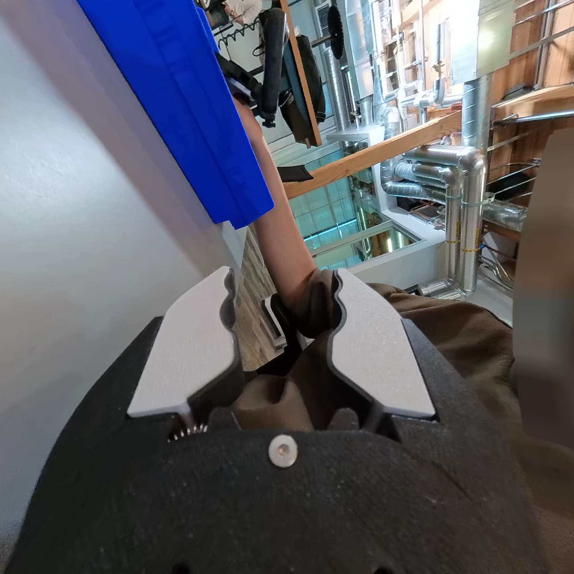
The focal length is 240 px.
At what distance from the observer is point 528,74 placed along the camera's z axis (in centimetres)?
236.5

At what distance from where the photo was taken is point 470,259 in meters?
2.680

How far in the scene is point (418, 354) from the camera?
76mm

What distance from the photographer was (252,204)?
358mm

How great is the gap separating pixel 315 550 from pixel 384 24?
17.476ft

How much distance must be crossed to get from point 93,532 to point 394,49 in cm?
513.7

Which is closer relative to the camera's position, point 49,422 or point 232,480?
point 232,480

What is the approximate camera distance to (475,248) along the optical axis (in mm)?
2576

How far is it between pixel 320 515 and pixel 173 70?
370mm

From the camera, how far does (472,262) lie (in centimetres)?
268.4

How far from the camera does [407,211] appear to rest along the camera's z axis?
4192 millimetres

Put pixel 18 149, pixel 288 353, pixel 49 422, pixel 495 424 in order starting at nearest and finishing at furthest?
1. pixel 49 422
2. pixel 18 149
3. pixel 495 424
4. pixel 288 353

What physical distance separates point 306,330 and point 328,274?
10.9cm

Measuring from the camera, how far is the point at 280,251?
418 mm

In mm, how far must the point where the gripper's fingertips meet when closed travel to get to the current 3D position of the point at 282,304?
320

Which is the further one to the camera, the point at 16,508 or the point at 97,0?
the point at 97,0

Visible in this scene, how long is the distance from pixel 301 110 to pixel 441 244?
8.616 ft

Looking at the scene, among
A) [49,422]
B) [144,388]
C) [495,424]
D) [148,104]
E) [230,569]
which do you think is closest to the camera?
[230,569]

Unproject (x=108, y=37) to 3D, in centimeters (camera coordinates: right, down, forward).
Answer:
(-17.7, -24.7, 23.8)

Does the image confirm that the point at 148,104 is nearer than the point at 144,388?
No

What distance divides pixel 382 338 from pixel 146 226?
209 millimetres

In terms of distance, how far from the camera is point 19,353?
95 mm

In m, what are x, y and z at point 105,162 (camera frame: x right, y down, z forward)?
(-0.140, -0.096, 0.185)

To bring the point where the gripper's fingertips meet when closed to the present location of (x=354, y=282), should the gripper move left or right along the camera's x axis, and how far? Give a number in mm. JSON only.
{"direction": "right", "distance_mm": 33}

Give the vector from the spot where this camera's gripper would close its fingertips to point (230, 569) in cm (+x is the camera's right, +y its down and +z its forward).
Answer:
(-0.7, 5.2, -10.8)

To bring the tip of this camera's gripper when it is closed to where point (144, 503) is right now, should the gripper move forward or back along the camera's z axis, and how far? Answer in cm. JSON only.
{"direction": "back", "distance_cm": 10.2}

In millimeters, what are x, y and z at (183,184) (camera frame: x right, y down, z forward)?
(-138, -137, 321)
